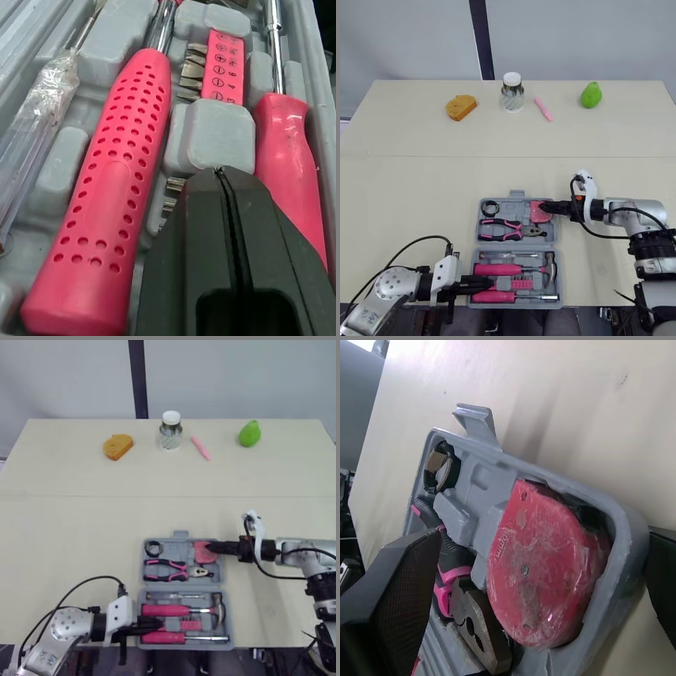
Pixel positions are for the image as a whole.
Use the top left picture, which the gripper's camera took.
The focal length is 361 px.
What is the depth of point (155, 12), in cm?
15.6
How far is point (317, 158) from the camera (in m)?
0.12
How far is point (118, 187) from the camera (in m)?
0.09
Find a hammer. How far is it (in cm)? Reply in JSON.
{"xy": [118, 177], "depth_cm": 9.3}
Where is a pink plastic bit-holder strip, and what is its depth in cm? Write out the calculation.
Pixel: (221, 65)
Edges: (205, 64), (244, 69)
Span in pixels = √((244 - 205)² + (69 - 64)²) = 39 px
Physical span ≈ 1.5 cm
Depth = focal length × physical span / span in pixels = 361 × 1.5 / 39 = 13.9 cm
